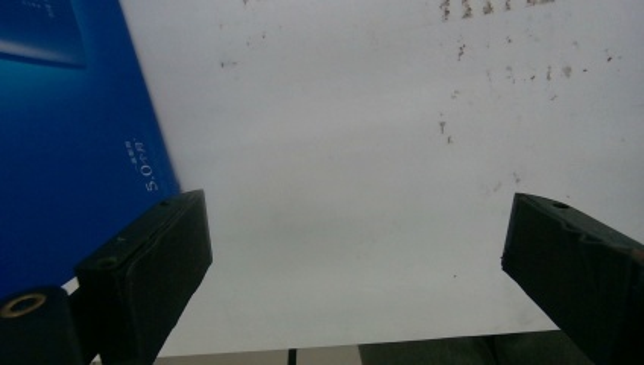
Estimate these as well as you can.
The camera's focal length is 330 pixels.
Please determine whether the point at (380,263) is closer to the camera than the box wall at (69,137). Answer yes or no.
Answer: no
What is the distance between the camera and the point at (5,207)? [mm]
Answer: Approximately 123 millimetres.
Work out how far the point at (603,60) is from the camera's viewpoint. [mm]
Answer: The camera is 189 millimetres from the point at (603,60).
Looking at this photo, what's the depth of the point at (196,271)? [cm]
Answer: 8.6 centimetres or so.
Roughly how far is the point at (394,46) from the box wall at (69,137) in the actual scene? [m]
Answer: Straight line: 0.178 metres.
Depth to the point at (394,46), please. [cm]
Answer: 19.7 centimetres.
